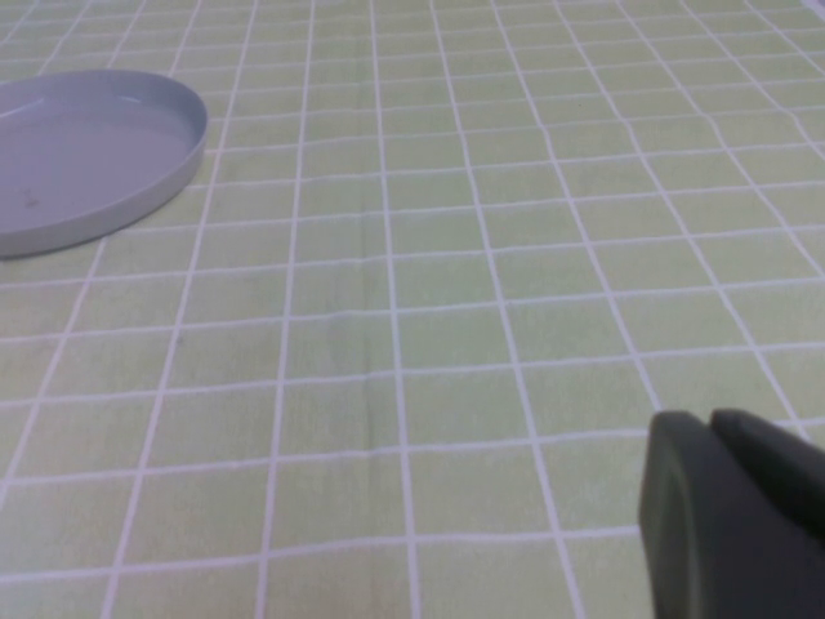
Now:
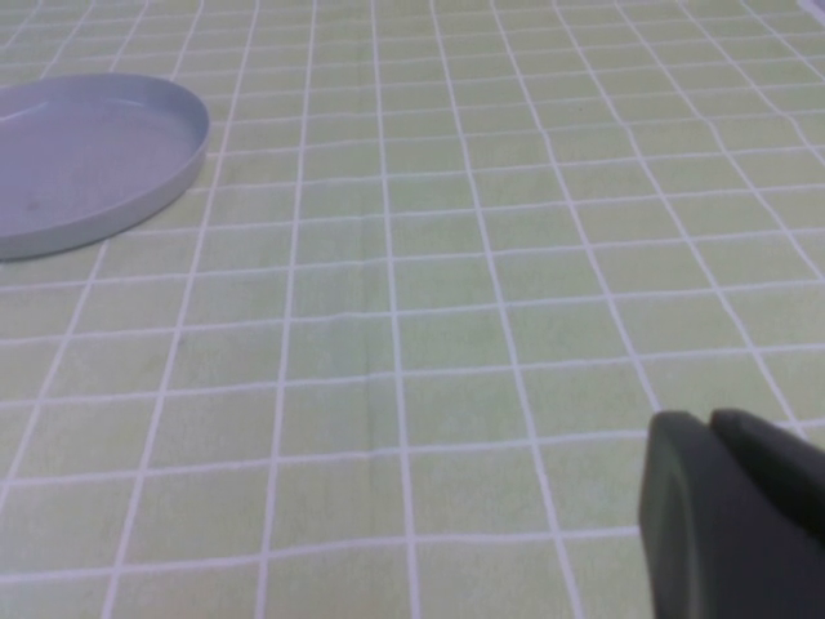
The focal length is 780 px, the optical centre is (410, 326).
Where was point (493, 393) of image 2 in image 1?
[493, 392]
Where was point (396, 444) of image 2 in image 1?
[396, 443]
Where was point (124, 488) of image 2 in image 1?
[123, 487]
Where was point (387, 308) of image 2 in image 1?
[387, 306]
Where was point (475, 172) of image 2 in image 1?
[474, 168]
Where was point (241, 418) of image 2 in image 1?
[241, 417]
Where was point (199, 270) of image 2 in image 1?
[197, 267]
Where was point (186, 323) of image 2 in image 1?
[184, 321]
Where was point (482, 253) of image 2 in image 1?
[482, 250]
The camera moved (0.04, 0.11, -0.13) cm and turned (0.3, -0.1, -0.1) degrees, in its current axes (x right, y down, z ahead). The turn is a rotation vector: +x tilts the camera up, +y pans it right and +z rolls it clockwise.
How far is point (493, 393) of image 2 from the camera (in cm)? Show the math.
Match in image 1: (493, 392)
Lens distortion: small
With the camera's turn undone = (493, 392) rotated by (-0.3, 0.1, 0.1) degrees = (494, 396)
Shift in y = 396 − 393 = 3 px, too small to triangulate
Depth ≈ 32.7 cm
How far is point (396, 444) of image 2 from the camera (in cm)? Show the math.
Match in image 1: (396, 443)
Lens distortion: small
With the camera's turn undone = (396, 443) rotated by (-0.3, 0.1, 0.1) degrees = (397, 447)
Shift in y = 447 − 444 = 3 px, too small to triangulate
Depth ≈ 30.9 cm
